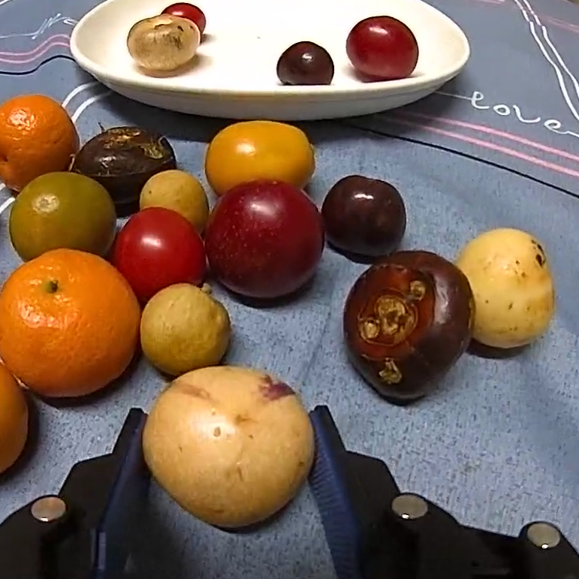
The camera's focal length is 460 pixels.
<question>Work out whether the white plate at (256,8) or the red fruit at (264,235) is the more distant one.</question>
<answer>the white plate</answer>
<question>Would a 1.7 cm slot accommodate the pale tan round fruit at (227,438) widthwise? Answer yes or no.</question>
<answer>no</answer>
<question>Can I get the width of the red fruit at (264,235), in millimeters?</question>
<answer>37 mm</answer>
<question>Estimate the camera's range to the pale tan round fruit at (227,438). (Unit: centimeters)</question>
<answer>9.5 cm</answer>
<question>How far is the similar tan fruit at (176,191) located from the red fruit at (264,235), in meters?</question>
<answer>0.044 m</answer>
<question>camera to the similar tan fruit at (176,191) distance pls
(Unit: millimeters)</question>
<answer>162 mm</answer>
